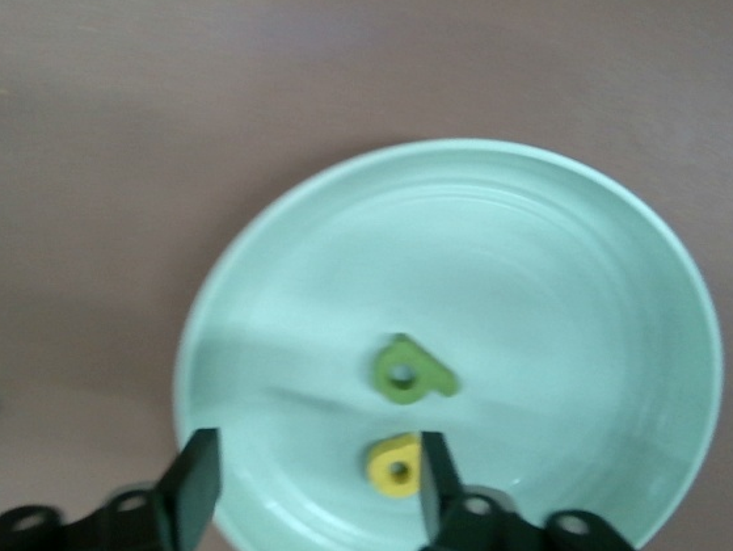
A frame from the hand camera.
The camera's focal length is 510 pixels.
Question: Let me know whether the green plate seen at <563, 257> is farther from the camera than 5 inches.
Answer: Yes.

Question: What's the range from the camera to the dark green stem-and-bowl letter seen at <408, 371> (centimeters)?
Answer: 20.5 centimeters.

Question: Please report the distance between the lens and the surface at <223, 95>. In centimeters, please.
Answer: 18.1 centimeters.

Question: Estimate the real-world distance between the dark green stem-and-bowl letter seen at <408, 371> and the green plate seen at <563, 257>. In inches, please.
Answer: 2.9 inches.

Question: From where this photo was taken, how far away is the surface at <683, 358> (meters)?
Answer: 0.193 meters.

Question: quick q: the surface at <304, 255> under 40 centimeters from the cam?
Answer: Yes.

